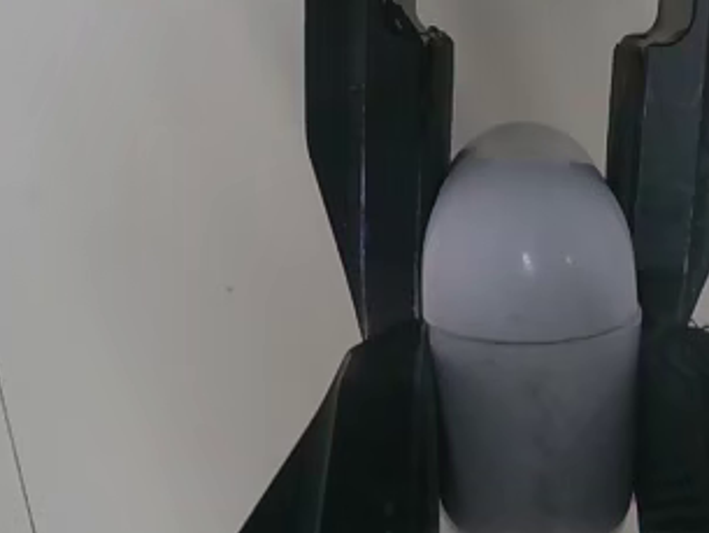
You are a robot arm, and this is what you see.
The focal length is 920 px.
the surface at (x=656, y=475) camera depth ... 0.08 metres
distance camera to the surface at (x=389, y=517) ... 0.07 metres
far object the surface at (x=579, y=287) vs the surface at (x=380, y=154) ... the surface at (x=380, y=154)
